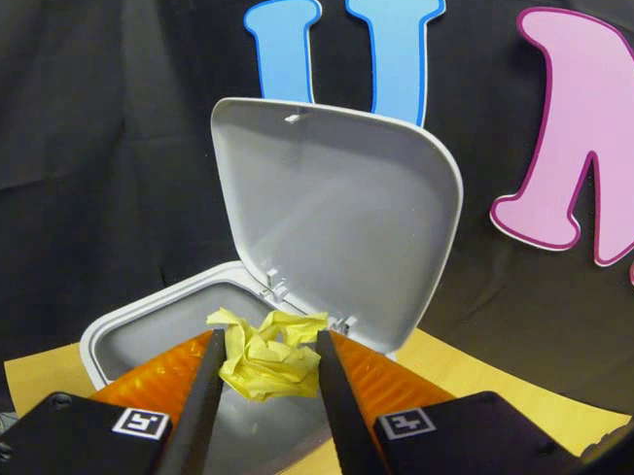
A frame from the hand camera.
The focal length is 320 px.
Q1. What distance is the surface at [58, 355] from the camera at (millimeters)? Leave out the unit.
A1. 407

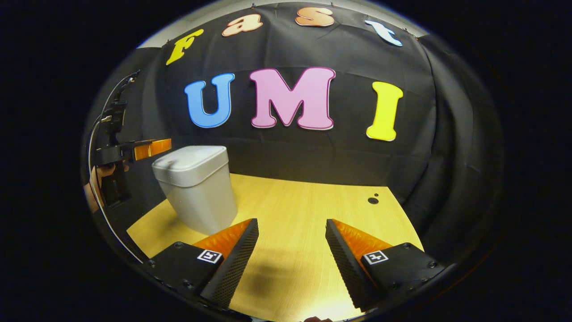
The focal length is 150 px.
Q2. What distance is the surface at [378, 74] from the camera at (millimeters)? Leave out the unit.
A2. 369

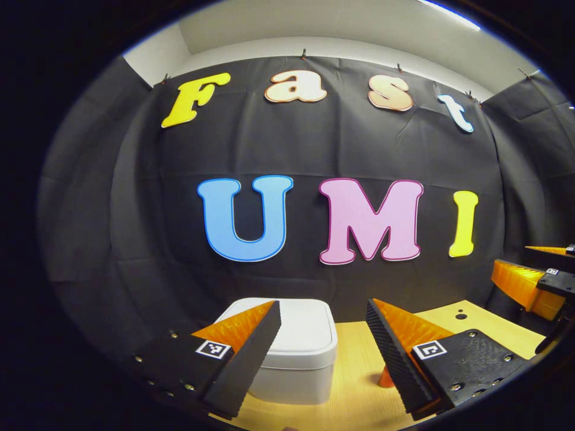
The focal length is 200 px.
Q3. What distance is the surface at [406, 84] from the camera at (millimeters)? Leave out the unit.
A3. 530

